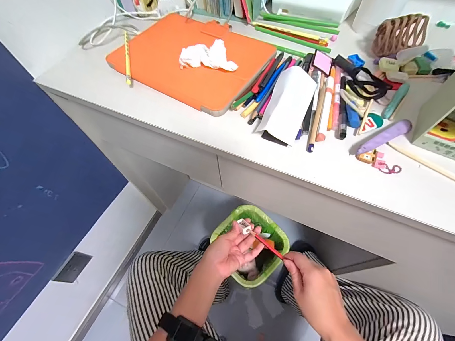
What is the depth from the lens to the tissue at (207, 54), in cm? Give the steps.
Edge pixels: (178, 61), (238, 65)
Actual span across the line of sight ~ 10.6 cm
Apparent span = sqrt((238 - 178)**2 + (65 - 61)**2) = 60 px
Focal length ~ 210 px
Depth = focal length * actual span / apparent span = 210 * 10.6 / 60 = 37.1 cm
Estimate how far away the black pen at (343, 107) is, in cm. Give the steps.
Edge pixels: (342, 76), (342, 139)
Actual span across the line of sight ~ 10.1 cm
Apparent span = 139 - 76 = 63 px
Depth = focal length * actual span / apparent span = 210 * 10.1 / 63 = 33.7 cm
